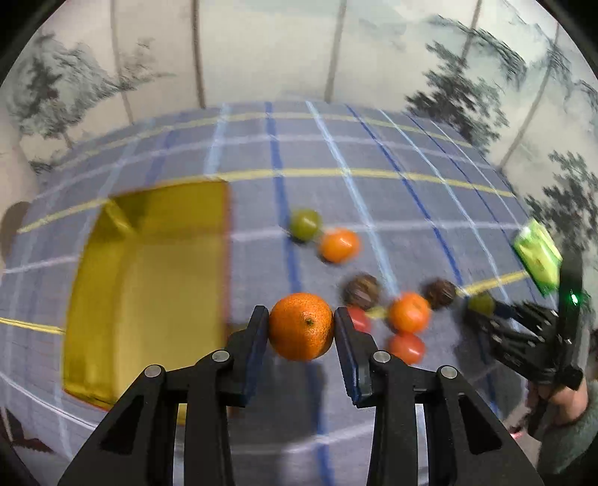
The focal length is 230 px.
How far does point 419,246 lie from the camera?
269 mm

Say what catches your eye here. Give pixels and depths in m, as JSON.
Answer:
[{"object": "gold-lined toffee tin", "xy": [150, 292], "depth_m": 0.205}, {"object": "orange tangerine", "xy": [301, 326], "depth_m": 0.108}]

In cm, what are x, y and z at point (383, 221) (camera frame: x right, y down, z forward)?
(11.0, -4.1, 28.5)

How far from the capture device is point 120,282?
204 millimetres

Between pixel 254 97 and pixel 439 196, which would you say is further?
pixel 254 97

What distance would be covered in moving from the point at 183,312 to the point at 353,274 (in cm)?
17.9

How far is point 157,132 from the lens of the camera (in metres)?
0.39

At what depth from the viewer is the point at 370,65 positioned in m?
0.61

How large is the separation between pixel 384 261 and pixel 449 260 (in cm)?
10.3

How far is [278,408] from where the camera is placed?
16.1cm

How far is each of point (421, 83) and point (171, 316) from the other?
1039mm

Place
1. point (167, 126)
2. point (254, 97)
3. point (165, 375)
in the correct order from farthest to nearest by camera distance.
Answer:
point (254, 97) → point (167, 126) → point (165, 375)

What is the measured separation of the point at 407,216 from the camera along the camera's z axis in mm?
296

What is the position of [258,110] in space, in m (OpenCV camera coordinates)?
(-0.093, -0.325, 0.447)

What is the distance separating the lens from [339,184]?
12.51 inches

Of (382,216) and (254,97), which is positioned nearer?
(382,216)

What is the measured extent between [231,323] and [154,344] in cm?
8.3

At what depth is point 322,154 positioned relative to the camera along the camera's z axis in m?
0.36
